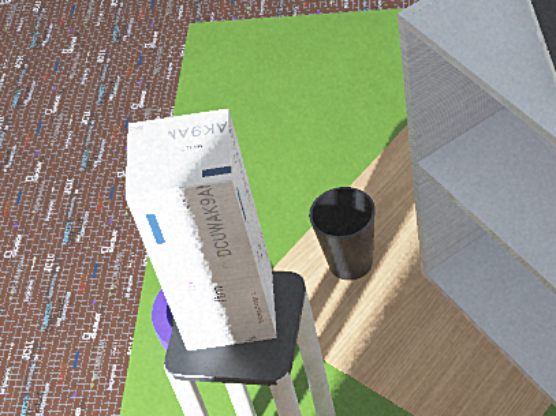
Query: What's the distance from my viewpoint to the box located at column 201, row 228? Tell me briefly.
Result: Close to 73.7 cm.
Query: Tell me the distance from the viewpoint to the cup located at column 344, row 220. Tell me briefly.
Result: Close to 117.0 cm.
Query: the depth at pixel column 172, row 27? Tell me briefly.
Result: Looks like 279.8 cm.
Query: I'm wondering how far pixel column 462, row 96 is from the box located at column 201, row 228. Tell me briefly.
Result: Around 35.5 cm.
